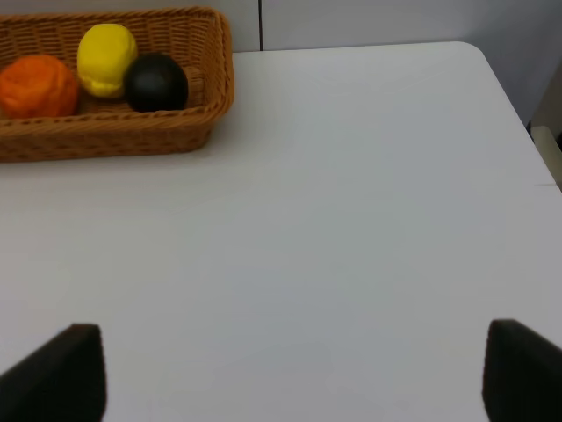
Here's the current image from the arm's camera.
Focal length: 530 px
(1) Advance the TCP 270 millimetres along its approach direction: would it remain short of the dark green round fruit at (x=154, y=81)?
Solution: Yes
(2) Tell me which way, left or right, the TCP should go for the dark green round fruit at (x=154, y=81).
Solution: Left
